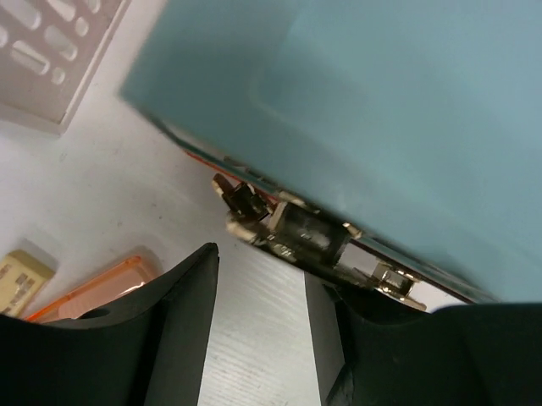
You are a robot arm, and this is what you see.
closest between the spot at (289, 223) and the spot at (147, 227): spot at (289, 223)
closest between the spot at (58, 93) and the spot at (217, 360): spot at (58, 93)
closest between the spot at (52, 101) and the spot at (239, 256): spot at (52, 101)
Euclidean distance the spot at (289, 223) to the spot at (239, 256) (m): 0.122
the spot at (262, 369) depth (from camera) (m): 0.204
